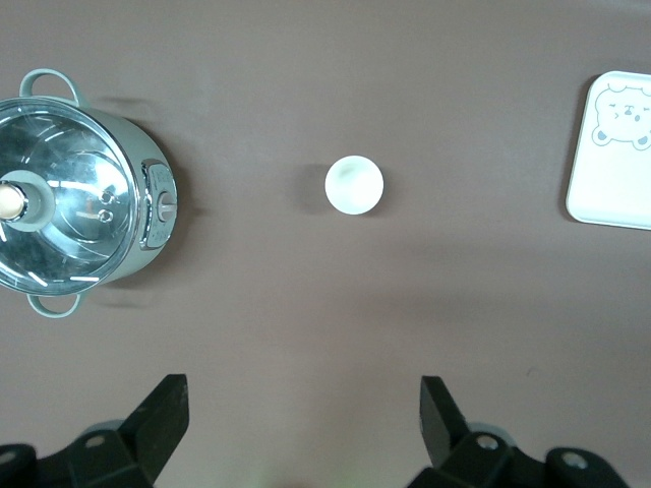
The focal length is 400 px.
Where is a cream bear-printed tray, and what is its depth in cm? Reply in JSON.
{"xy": [608, 193], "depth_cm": 59.9}
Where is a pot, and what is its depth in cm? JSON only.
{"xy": [89, 188], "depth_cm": 53.1}
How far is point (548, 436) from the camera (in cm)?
66.8
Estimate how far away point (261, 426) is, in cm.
66.8
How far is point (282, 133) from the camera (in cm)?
59.4
